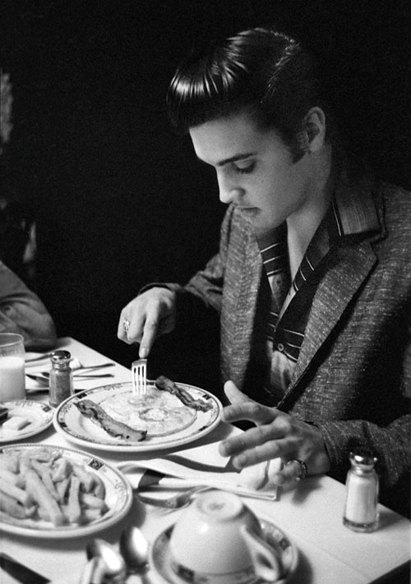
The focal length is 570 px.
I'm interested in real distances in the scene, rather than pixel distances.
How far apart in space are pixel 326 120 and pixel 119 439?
805mm

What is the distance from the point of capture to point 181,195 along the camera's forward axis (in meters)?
1.66

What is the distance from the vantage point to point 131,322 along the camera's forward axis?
4.90 feet

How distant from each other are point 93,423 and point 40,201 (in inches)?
39.7

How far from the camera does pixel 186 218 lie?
171 cm

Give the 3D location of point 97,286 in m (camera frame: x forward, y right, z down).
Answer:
(1.79, -0.34, -0.02)

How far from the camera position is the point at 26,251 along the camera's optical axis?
6.52 feet

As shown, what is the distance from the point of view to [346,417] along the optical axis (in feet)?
4.19

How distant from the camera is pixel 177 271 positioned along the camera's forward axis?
1.79m

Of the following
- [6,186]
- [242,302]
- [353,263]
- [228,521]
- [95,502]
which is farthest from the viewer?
[6,186]

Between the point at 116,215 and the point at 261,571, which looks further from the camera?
the point at 116,215

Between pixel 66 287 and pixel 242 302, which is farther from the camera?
pixel 66 287

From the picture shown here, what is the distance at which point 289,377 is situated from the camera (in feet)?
4.75

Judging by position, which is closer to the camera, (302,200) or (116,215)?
(302,200)

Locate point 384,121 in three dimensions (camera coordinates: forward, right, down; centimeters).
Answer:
(116, 36, -34)

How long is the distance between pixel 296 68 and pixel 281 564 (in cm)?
98

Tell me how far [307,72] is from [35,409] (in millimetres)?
915

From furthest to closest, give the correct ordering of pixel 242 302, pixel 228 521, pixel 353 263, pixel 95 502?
1. pixel 242 302
2. pixel 353 263
3. pixel 95 502
4. pixel 228 521

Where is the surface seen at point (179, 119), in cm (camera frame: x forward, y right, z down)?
(133, -6, -40)

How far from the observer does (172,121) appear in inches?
54.8

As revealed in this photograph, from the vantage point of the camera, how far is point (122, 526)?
0.81 metres

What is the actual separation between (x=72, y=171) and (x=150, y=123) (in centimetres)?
34

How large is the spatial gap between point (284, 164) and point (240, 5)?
1.20ft
